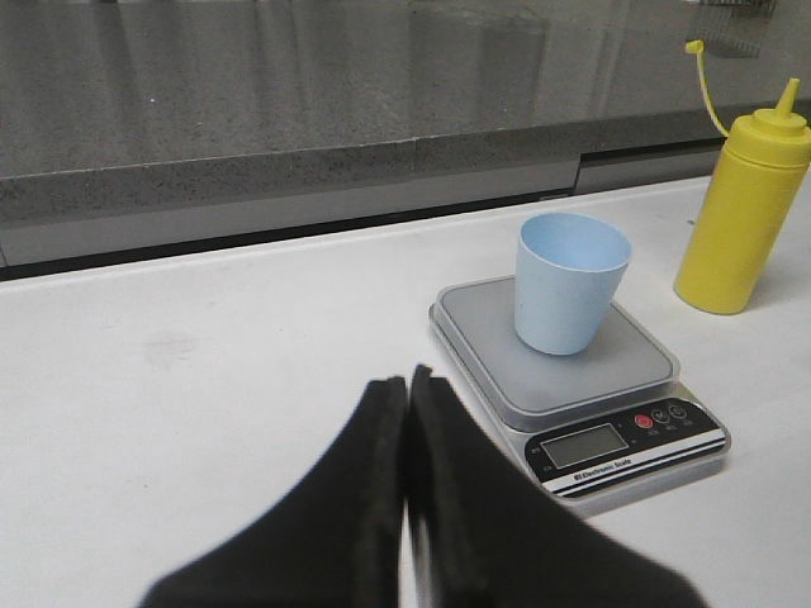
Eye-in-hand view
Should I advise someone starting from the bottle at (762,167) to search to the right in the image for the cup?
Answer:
No.
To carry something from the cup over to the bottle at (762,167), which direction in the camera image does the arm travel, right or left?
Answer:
Right.
